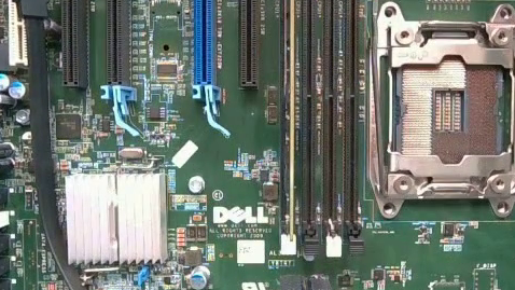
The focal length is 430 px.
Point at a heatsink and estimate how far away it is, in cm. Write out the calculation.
Position in the image: (115, 211)
Edge pixels: (67, 218), (165, 218)
Span in the image = 165 - 67 = 98 px
True span ≈ 4.6 cm
Depth = focal length × true span / span in the image = 430 × 4.6 / 98 = 20.2 cm
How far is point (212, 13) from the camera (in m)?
0.196
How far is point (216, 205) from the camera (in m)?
0.206
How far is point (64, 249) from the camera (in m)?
0.202
